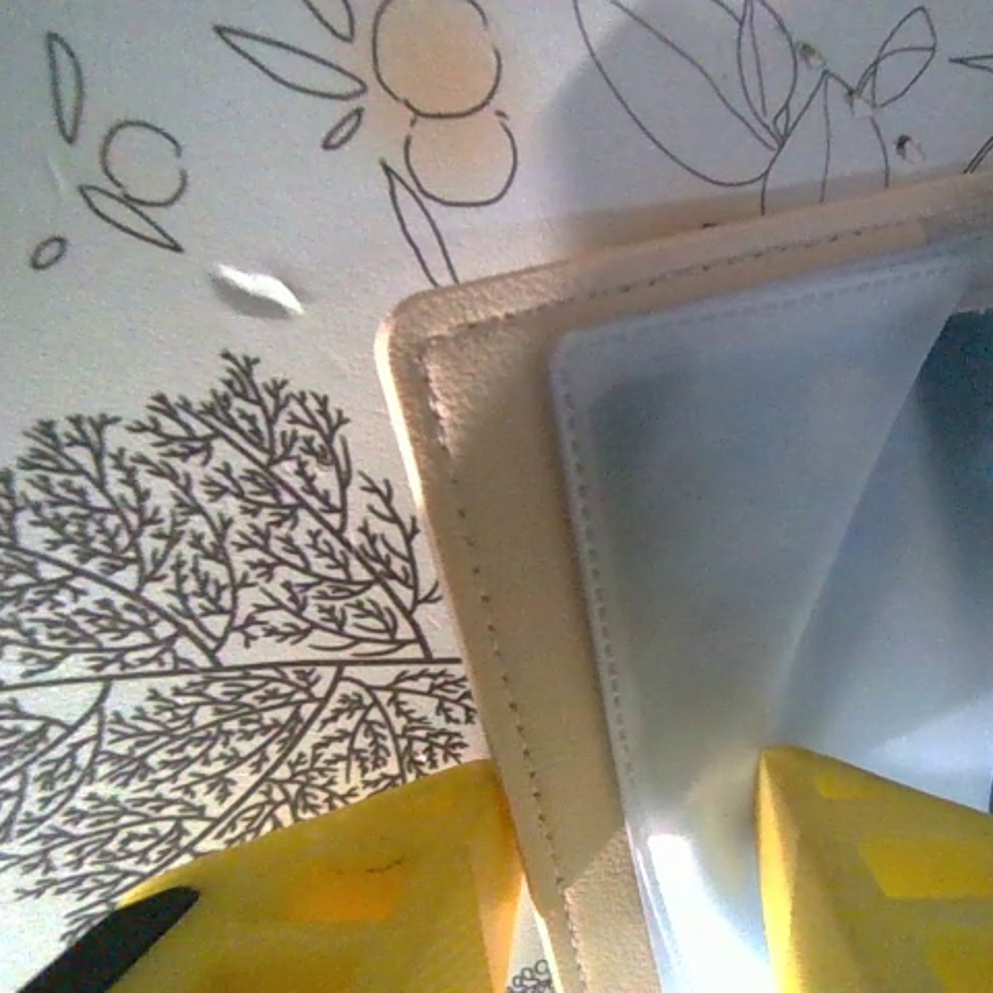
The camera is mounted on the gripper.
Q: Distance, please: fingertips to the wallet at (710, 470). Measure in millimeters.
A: 40
